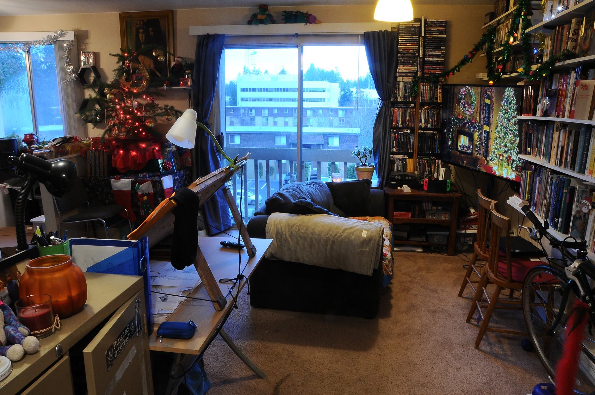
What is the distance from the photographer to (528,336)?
2594 millimetres

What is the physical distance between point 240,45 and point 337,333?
3.29 meters

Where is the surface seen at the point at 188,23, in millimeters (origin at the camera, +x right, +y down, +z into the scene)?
(-1197, -1914, 4648)

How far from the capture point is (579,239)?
232cm

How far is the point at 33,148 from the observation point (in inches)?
185

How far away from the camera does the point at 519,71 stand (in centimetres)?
313

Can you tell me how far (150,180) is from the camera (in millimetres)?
4066

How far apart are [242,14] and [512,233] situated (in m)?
3.51

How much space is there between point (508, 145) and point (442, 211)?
3.06 ft

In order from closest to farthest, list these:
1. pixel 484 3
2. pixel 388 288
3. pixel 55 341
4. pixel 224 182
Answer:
1. pixel 55 341
2. pixel 224 182
3. pixel 388 288
4. pixel 484 3

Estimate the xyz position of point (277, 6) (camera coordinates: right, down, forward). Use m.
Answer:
(-0.22, -2.00, 4.43)

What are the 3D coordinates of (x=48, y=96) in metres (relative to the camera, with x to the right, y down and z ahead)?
(-3.08, -1.25, 5.21)

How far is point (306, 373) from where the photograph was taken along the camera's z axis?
2371 mm

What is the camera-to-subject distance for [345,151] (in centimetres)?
478

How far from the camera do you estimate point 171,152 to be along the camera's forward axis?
14.9 feet

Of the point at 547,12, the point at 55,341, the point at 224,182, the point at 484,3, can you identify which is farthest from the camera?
the point at 484,3

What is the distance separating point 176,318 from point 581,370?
208 cm

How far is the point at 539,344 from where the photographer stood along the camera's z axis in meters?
2.50

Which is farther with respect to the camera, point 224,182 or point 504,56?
point 504,56

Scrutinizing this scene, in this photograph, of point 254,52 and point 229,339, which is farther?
point 254,52

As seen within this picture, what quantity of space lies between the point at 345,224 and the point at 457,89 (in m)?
2.17

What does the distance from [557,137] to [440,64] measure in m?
1.89

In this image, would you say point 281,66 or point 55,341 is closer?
point 55,341
